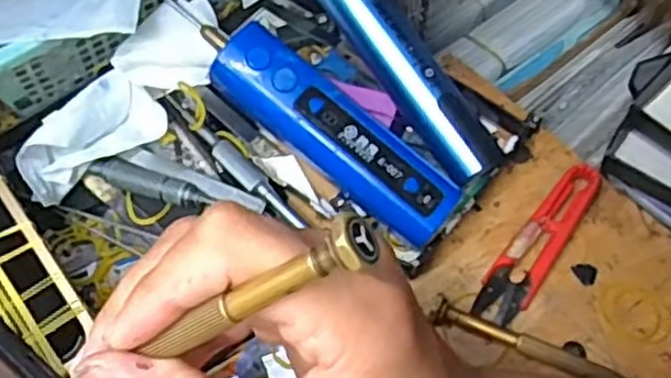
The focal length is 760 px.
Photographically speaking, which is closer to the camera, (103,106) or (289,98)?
(289,98)

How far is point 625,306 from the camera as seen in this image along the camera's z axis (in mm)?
358

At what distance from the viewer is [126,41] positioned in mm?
396

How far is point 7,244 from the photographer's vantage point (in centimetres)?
33.2

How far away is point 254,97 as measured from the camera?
0.36m

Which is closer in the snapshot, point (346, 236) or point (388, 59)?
point (346, 236)

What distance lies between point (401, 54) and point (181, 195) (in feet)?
0.42

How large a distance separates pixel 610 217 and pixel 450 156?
0.09 metres

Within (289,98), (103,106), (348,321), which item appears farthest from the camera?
(103,106)

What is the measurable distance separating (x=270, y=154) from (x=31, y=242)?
12.6cm

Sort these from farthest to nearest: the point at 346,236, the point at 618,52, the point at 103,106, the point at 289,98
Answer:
the point at 618,52 > the point at 103,106 > the point at 289,98 > the point at 346,236

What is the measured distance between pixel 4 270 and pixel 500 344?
22.2 centimetres

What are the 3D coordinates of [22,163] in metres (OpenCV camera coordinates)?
(-0.150, -0.012, 0.363)

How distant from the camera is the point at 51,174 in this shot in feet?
1.22

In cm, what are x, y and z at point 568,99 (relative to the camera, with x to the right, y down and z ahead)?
(16.1, -6.2, 52.2)

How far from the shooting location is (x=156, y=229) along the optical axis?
1.252ft

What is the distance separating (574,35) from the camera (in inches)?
21.74

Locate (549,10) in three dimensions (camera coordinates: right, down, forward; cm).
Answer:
(15.9, -13.2, 56.0)

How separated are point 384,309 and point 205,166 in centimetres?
23.1

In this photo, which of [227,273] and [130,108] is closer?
[227,273]

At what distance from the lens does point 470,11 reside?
0.57 m

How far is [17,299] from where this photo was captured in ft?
1.05
